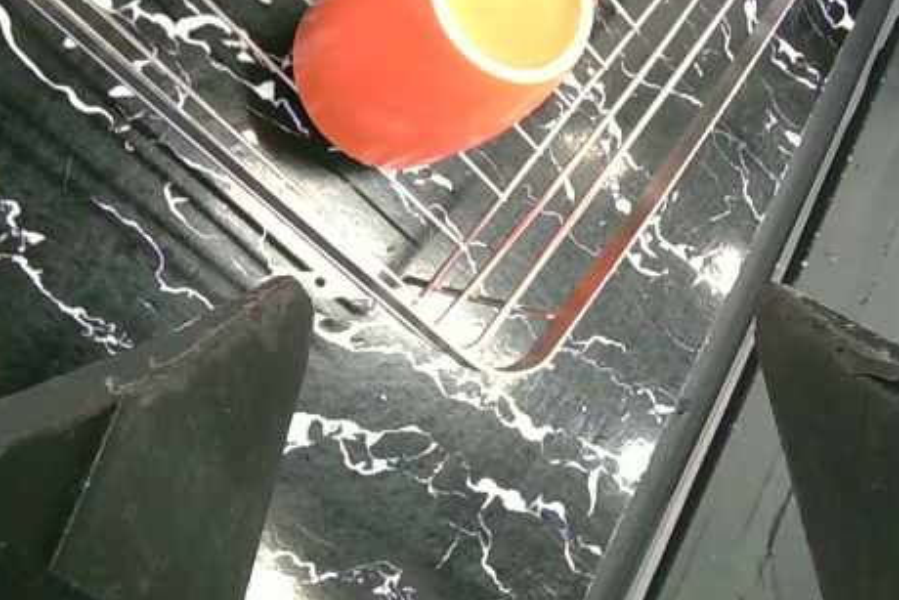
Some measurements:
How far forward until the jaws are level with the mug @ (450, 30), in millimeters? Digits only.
96
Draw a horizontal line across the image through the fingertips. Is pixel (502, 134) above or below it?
above
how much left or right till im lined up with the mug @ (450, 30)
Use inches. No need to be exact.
left by 1
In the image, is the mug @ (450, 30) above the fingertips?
yes
